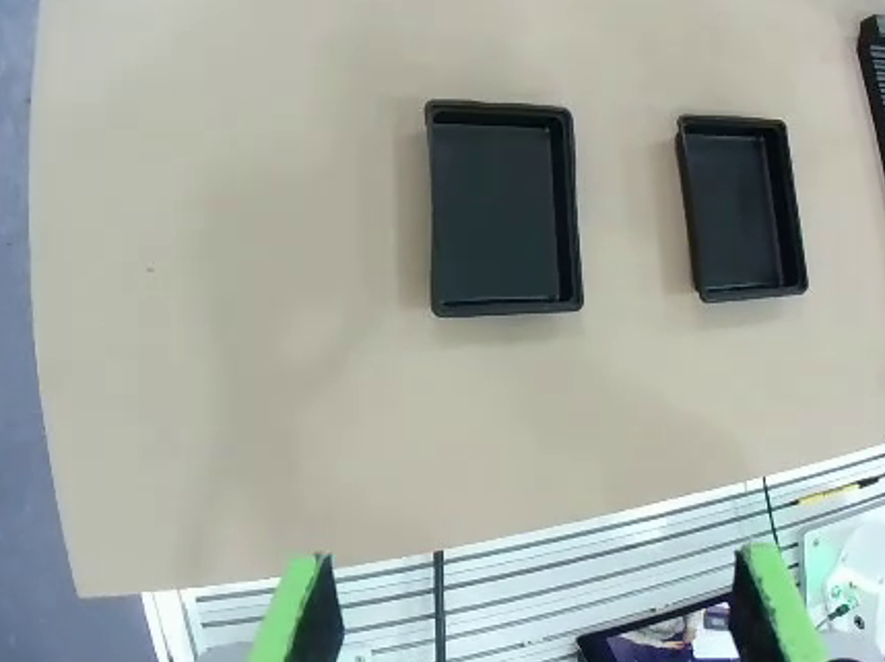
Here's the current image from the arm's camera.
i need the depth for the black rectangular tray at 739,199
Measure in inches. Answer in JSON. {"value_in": 29.9}
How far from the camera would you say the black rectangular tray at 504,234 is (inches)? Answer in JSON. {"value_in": 26.4}
